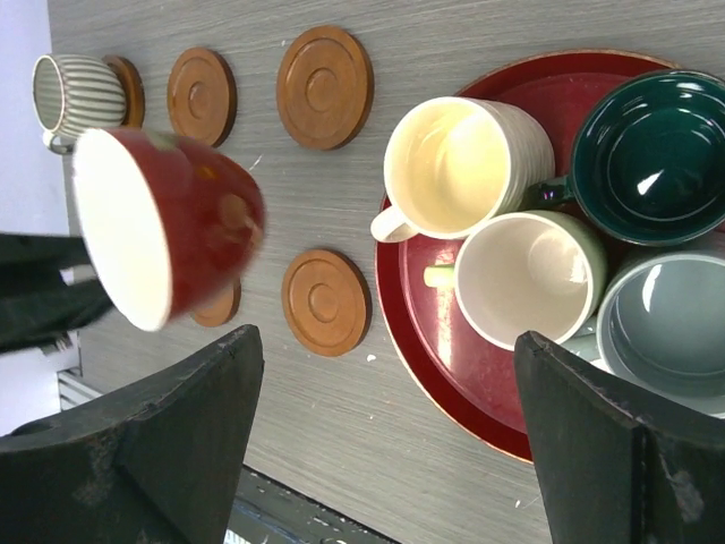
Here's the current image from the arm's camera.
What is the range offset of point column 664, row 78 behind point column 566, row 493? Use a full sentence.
The additional distance from the camera to point column 664, row 78, beyond point column 566, row 493, is 13.8 cm.
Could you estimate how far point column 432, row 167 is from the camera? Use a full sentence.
The depth of point column 432, row 167 is 38.2 cm.
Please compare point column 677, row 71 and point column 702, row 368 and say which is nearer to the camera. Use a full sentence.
Between point column 677, row 71 and point column 702, row 368, the lens is nearest to point column 677, row 71.
